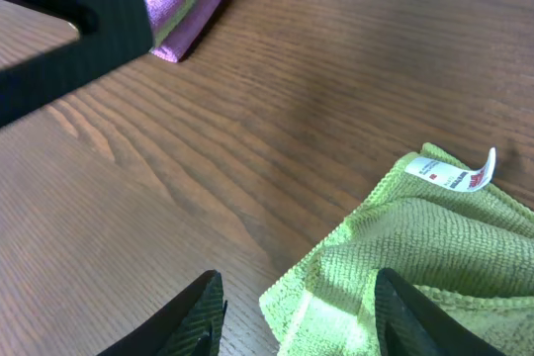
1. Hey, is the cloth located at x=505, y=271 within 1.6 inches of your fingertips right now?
no
